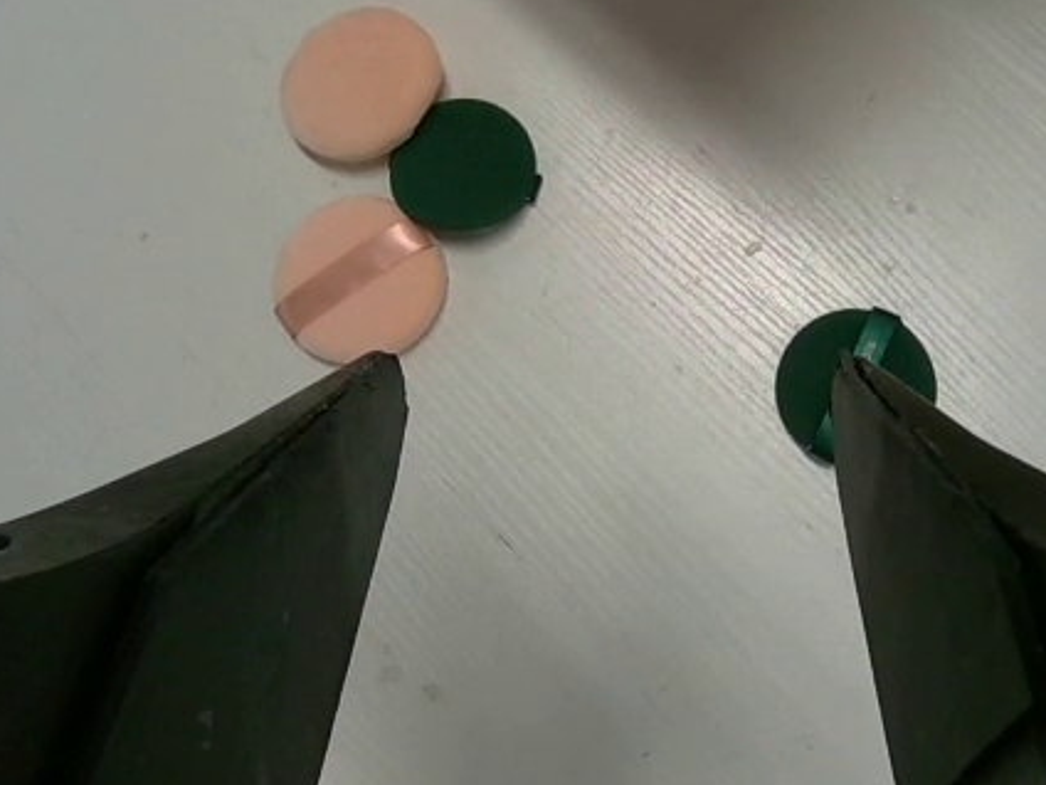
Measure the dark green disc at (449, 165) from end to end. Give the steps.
True span ≈ 5.1 cm
Endpoints: (391, 165), (536, 165)
Span in pixels = 536 - 391 = 145 px
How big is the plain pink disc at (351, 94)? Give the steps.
True span ≈ 6.0 cm
Endpoints: (311, 152), (406, 16)
Span in pixels = √((406 - 311)² + (152 - 16)²) = 166 px
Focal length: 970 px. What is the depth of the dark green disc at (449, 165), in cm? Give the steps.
Depth = focal length × true span / span in pixels = 970 × 5.1 / 145 = 34.1 cm
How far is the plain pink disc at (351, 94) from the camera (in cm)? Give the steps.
Depth = focal length × true span / span in pixels = 970 × 6.0 / 166 = 35.1 cm
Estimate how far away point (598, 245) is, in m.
0.338
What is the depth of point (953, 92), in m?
0.342
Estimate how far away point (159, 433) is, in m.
0.333
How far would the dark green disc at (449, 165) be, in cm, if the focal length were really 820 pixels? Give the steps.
Depth = focal length × true span / span in pixels = 820 × 5.1 / 145 = 28.8 cm
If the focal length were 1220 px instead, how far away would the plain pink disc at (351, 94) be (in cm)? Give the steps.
Depth = focal length × true span / span in pixels = 1220 × 6.0 / 166 = 44.1 cm
